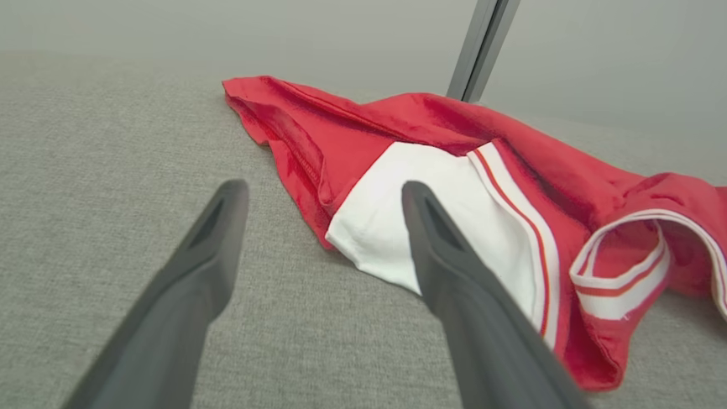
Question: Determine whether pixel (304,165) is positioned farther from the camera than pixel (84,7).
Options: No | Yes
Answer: No

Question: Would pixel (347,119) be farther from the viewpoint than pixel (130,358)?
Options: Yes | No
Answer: Yes

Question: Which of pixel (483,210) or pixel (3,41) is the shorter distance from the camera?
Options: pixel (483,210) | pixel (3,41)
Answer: pixel (483,210)

